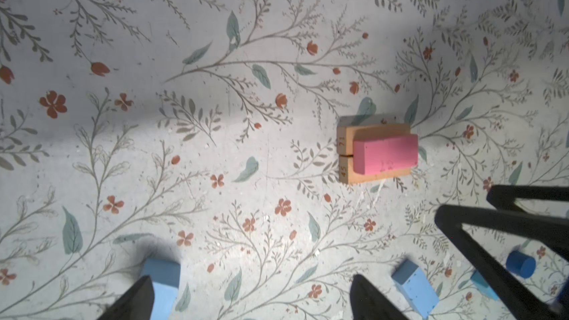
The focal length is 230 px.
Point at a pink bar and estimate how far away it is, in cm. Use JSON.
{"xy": [383, 155], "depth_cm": 20.4}
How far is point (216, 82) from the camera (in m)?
0.19
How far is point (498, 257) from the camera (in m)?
0.31
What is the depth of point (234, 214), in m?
0.20
